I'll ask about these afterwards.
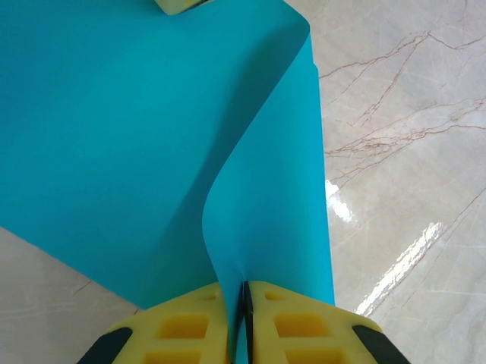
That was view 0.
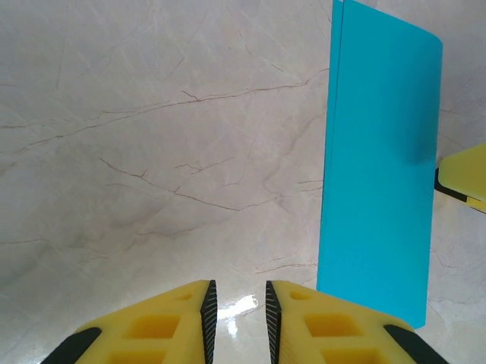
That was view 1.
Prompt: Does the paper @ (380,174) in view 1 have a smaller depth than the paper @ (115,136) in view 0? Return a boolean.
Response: False

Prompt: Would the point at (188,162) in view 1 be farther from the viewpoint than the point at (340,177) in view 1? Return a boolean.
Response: False

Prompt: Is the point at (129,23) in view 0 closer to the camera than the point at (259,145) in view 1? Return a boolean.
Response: True

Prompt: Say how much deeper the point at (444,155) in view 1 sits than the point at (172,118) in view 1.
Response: 3.6 in.

